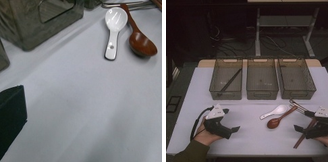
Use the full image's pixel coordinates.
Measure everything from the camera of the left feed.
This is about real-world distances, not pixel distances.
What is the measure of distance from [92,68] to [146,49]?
0.284ft

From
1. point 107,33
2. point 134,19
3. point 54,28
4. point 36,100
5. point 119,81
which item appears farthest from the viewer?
point 134,19

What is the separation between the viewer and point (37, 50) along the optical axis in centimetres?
22.6

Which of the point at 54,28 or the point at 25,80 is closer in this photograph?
the point at 25,80

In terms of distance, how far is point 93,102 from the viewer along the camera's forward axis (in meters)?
0.173

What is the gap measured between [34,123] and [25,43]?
4.68 inches

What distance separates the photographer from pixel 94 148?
14.0 cm

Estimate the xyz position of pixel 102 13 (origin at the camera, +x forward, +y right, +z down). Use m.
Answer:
(0.313, 0.046, -0.144)

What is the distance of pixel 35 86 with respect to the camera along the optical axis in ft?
0.602

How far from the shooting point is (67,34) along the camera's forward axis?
0.840 ft

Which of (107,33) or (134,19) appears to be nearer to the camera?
(107,33)

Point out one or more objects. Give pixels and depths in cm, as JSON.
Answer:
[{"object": "white spoon", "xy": [115, 28], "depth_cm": 25.7}, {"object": "wooden spoon", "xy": [140, 42], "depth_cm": 22.7}]

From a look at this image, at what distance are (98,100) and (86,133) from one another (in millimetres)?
43

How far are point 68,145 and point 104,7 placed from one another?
0.306 metres

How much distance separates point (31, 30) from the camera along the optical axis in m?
0.205

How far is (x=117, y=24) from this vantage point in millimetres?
268

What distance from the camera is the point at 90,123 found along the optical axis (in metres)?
0.156

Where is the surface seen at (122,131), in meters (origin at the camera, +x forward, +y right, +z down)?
(0.152, 0.044, 0.053)
